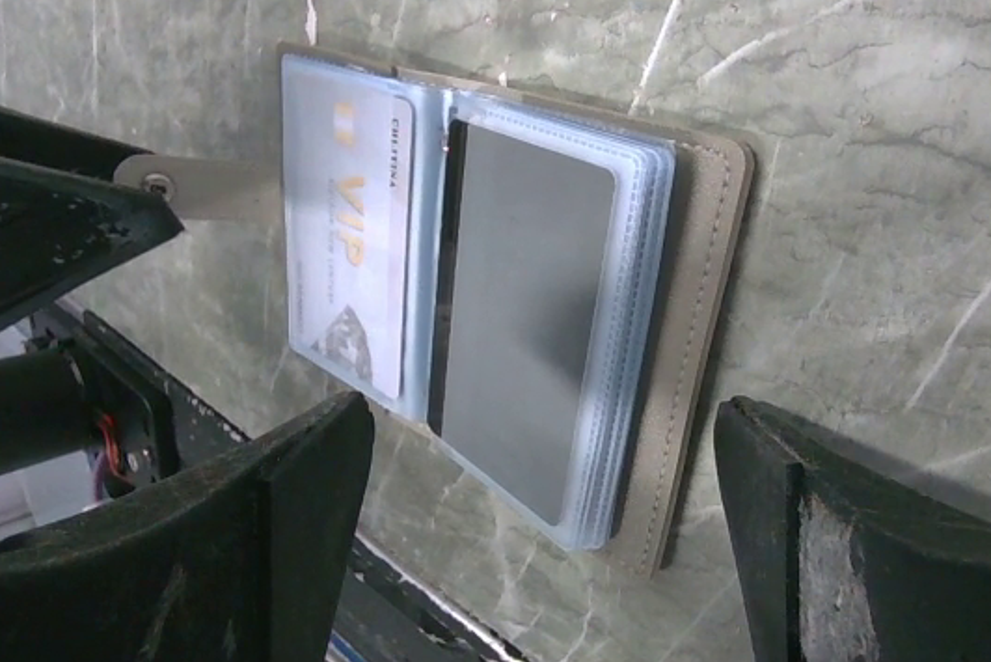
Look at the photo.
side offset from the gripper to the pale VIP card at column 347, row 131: Left: 58 millimetres.
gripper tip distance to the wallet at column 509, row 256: 37 millimetres.
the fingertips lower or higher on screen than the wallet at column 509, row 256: Lower.
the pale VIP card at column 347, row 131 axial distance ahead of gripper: 84 millimetres.
